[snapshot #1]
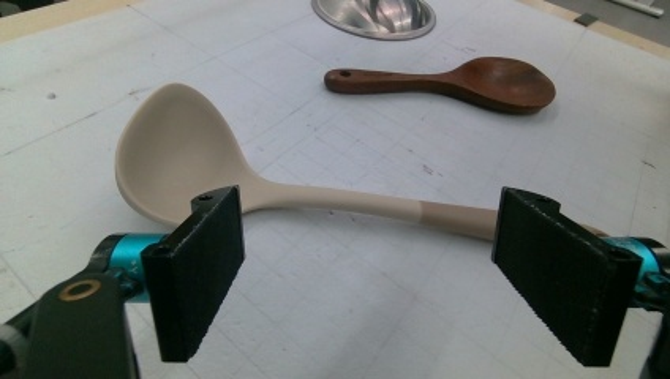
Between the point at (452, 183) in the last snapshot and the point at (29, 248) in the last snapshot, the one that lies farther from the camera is the point at (452, 183) in the last snapshot.
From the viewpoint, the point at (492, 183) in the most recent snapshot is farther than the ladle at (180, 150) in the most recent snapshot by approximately 51 millimetres.
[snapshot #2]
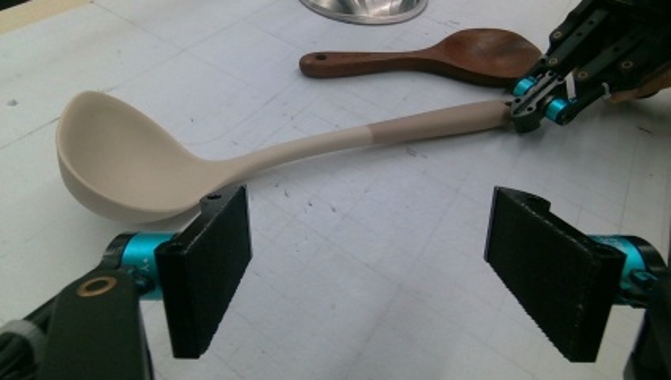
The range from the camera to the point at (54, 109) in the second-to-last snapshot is 245 millimetres.
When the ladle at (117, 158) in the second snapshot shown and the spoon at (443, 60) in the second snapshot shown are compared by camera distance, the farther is the spoon.
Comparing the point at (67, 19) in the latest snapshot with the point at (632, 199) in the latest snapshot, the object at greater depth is the point at (67, 19) in the latest snapshot.
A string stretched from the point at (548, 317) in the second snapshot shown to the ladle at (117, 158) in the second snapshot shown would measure 204 millimetres.
